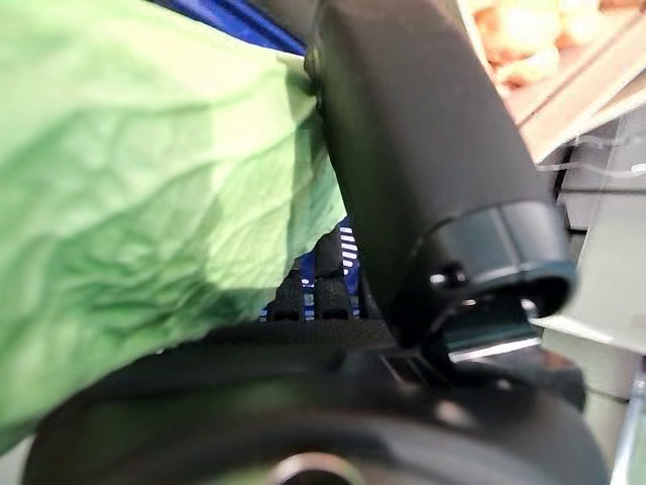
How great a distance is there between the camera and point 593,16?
324 millimetres

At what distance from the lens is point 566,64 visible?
13.04 inches

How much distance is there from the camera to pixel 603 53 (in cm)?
31.6

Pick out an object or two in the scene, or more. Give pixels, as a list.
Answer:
- green leaf (132, 202)

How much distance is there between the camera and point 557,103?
1.064 ft

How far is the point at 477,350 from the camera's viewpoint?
0.055m

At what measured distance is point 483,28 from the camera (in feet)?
0.949

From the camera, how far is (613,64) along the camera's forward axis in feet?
1.007

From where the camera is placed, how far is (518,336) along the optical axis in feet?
0.180
